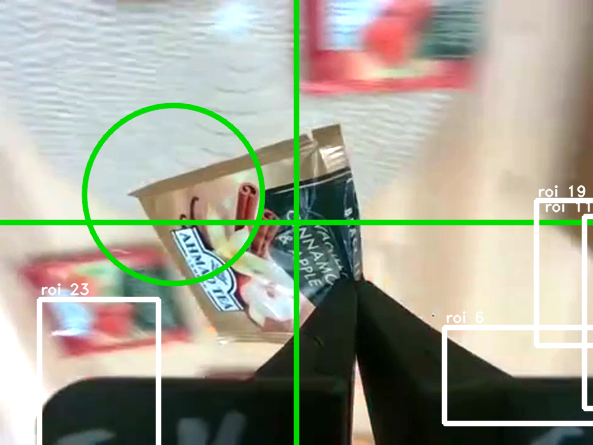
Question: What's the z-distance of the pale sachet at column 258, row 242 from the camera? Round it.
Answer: 12 cm.

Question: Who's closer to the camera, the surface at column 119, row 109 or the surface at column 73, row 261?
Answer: The surface at column 119, row 109, by the look of it.

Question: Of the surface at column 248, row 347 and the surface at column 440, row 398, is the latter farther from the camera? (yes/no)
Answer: no

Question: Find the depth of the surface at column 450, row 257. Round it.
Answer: Maybe 22 cm.

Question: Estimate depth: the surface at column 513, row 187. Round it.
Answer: Somewhere near 20 cm.

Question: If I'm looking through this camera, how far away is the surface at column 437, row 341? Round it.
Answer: About 7 cm from the camera.

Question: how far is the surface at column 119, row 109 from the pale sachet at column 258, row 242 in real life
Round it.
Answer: The distance is about 10 cm.

